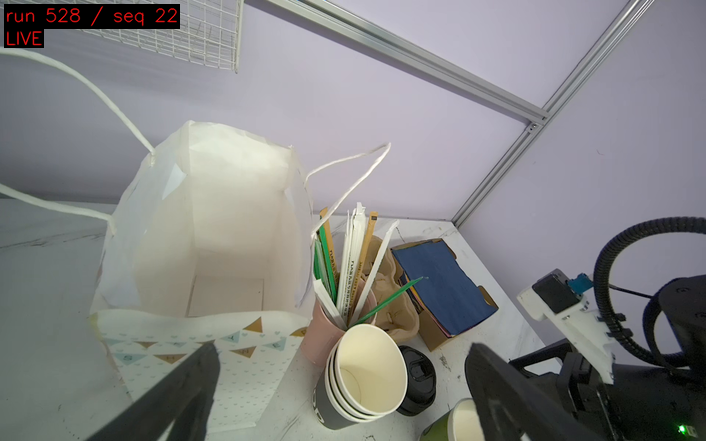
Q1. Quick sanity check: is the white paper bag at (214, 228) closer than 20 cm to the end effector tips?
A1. no

